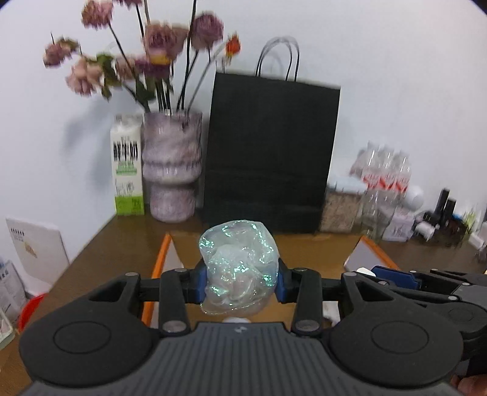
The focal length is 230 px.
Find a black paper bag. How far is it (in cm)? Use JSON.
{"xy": [270, 155], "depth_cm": 44.7}
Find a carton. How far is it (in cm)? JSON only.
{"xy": [127, 170], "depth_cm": 46.7}
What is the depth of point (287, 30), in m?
0.430
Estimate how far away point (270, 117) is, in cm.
42.0
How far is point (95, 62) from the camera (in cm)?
28.4
